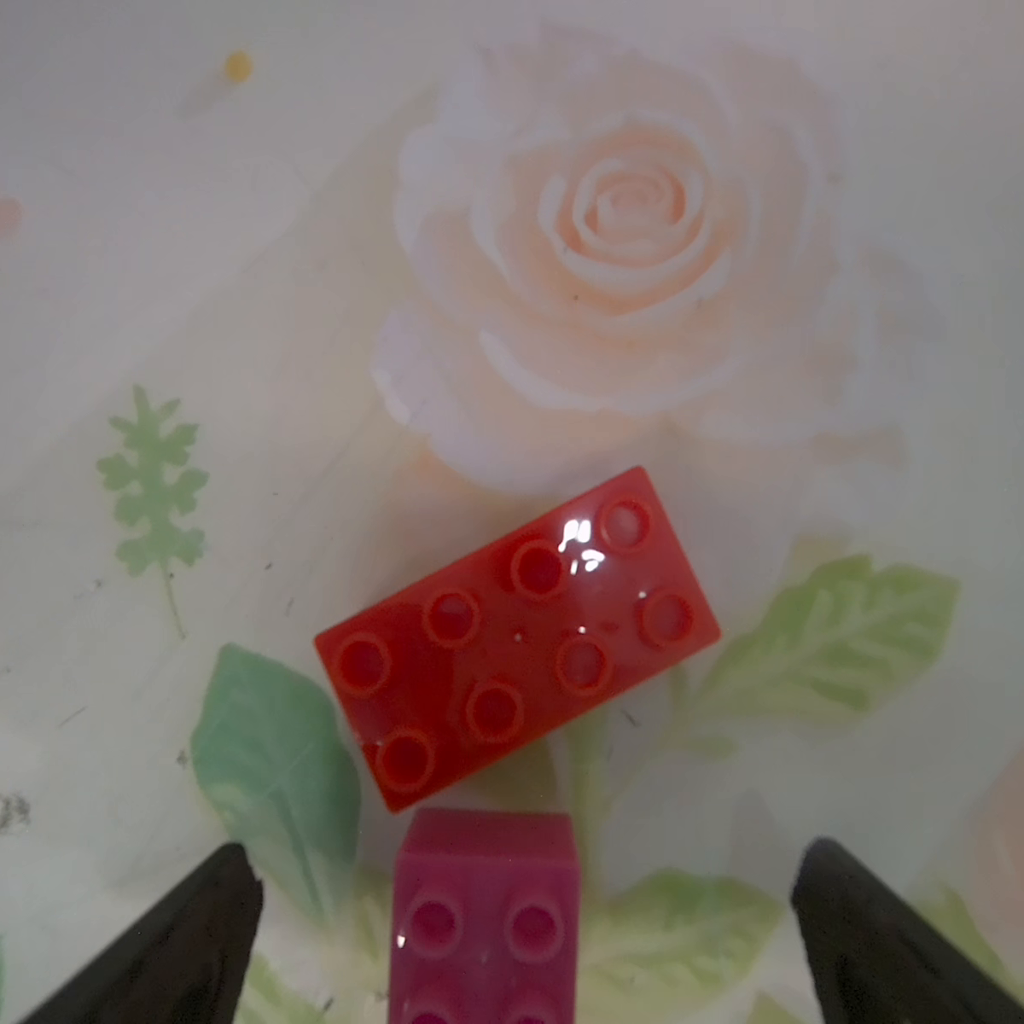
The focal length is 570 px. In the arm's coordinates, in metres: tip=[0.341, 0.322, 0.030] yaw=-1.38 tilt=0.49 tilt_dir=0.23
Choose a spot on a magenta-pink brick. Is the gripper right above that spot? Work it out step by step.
Magenta-pink brick: at (486, 872)
Where the gripper would land: (529, 862)
Offset right in the image: about -0.006 m
Offset up in the image: about 0.003 m
Image right, in the arm's axes = (cos(yaw), sin(yaw)) = (cos(-1.38), sin(-1.38)) = (0.190, -0.982)
Image up, in the arm's axes = (-sin(yaw), cos(yaw)) = (0.982, 0.190)
Move = offset right * image right + offset up * image up = -0.006 * (0.190, -0.982) + 0.003 * (0.982, 0.190) = (0.002, 0.006) m
Target = tip + move = (0.341, 0.322) + (0.002, 0.006) = (0.343, 0.328) m
Distance to move = sqrt(0.002^2 + 0.006^2) = 0.006 m
Lined up (within 0.02 m)? 0.006 < 0.02, so yes
